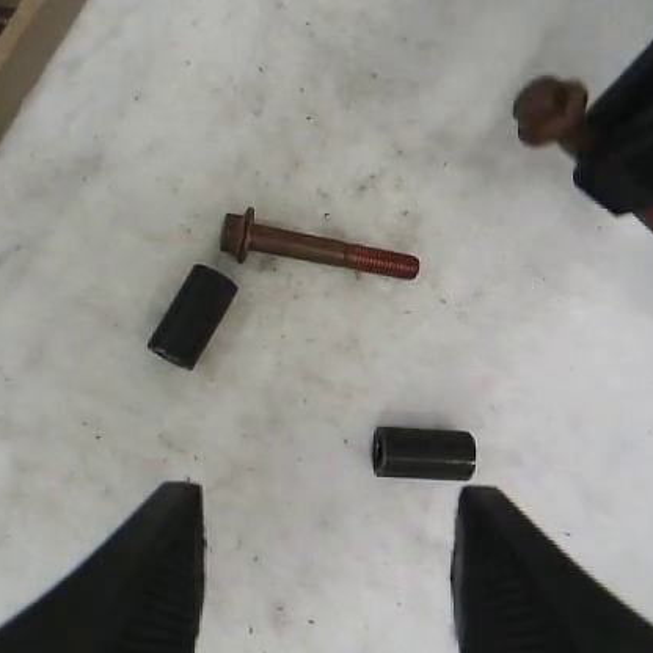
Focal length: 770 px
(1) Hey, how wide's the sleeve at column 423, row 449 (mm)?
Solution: Approx. 17 mm.
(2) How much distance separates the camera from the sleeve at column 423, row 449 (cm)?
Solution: Approx. 26.6 cm.
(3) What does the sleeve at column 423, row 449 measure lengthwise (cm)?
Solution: Approx. 3.5 cm.
